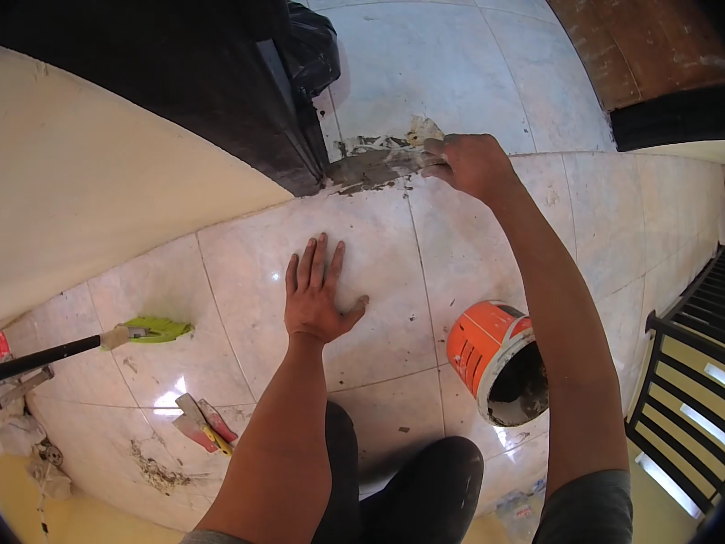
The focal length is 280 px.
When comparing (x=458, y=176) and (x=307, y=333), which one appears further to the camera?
(x=307, y=333)

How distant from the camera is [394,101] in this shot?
42.9cm

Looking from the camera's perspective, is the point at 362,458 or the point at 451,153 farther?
the point at 362,458

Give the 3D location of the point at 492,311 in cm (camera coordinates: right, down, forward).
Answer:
(23.3, 7.2, 46.2)

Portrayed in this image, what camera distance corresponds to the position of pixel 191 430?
20.81 inches

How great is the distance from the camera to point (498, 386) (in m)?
0.478

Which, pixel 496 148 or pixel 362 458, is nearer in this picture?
pixel 496 148

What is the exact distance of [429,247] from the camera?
1.635 ft

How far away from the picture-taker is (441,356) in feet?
1.773

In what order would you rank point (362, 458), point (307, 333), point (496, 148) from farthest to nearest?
1. point (362, 458)
2. point (307, 333)
3. point (496, 148)

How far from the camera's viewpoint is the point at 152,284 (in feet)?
1.521

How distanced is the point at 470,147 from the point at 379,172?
0.540 feet

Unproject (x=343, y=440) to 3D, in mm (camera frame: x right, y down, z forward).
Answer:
(-32, 293, 423)

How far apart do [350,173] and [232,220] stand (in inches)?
8.92

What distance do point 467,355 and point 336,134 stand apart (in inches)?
17.27

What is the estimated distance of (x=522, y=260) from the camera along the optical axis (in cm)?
29.6

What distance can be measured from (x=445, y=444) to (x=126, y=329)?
0.671 m

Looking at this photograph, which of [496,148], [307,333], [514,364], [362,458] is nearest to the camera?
[496,148]

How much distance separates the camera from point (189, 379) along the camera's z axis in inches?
20.08

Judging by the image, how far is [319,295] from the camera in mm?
465

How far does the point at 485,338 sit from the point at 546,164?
0.399 m

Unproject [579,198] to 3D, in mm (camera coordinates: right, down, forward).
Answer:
(515, -171, 499)

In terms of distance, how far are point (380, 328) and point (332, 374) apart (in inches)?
5.33
